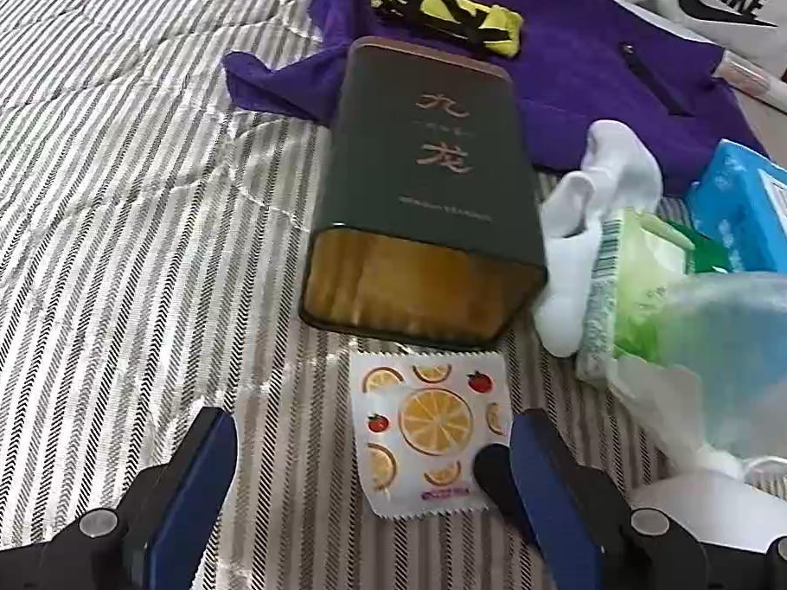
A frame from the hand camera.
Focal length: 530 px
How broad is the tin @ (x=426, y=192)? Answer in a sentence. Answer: Side to side, the width of the tin @ (x=426, y=192) is about 75 mm.
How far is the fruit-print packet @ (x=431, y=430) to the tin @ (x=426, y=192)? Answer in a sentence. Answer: In the real scene, the fruit-print packet @ (x=431, y=430) and the tin @ (x=426, y=192) are separated by 88 mm, point to point.
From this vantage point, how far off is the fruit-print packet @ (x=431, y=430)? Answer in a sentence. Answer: In camera coordinates, the fruit-print packet @ (x=431, y=430) has a depth of 193 mm.
